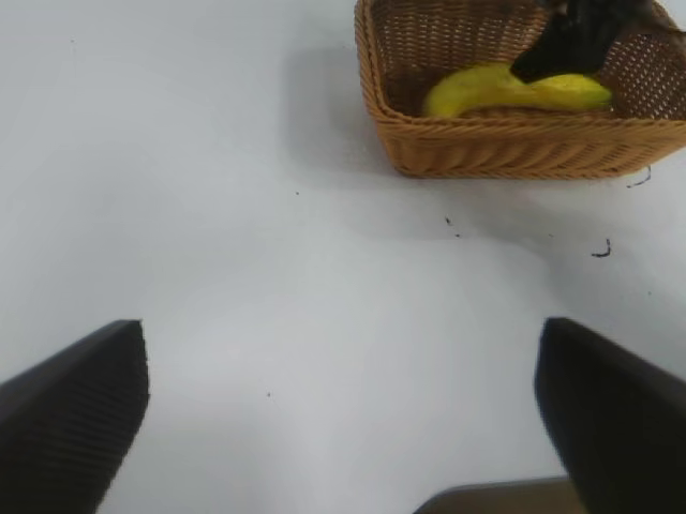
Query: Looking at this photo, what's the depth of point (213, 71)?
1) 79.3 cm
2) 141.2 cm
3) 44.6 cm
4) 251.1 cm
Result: 3) 44.6 cm
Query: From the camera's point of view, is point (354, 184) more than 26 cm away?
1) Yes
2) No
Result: 1) Yes
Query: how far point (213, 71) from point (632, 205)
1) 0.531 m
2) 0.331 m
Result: 2) 0.331 m
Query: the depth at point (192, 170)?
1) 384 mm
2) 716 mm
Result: 1) 384 mm
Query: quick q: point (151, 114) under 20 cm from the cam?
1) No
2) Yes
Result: 1) No
